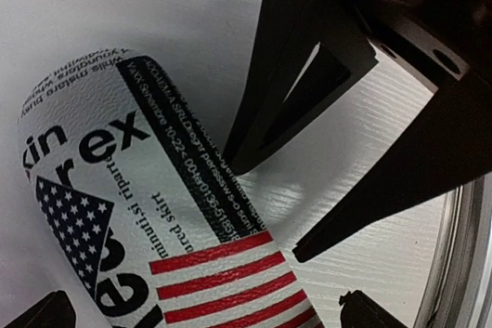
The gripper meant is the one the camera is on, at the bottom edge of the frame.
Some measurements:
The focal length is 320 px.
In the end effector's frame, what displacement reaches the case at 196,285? The three-part move needed to put the fingertips on the case at 196,285 is 0.2 centimeters to the left, 1.6 centimeters up and 0.1 centimeters back.
